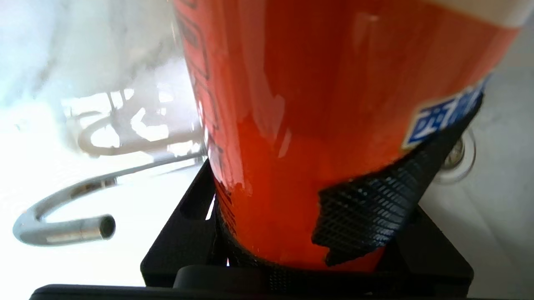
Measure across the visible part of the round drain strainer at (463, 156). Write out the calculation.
Actual size ≈ 7.7 cm
Endpoints: (445, 183), (474, 140)
Apparent size = √((474 - 445)² + (183 - 140)²) = 52 px
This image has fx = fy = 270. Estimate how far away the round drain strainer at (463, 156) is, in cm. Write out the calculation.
Depth = focal length × actual size / apparent size = 270 × 7.7 / 52 = 40.0 cm
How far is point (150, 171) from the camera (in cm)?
48.0
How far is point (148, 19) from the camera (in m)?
0.398
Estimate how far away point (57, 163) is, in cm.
41.8
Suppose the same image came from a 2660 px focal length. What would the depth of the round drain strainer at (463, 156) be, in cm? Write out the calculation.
Depth = focal length × actual size / apparent size = 2660 × 7.7 / 52 = 393.9 cm
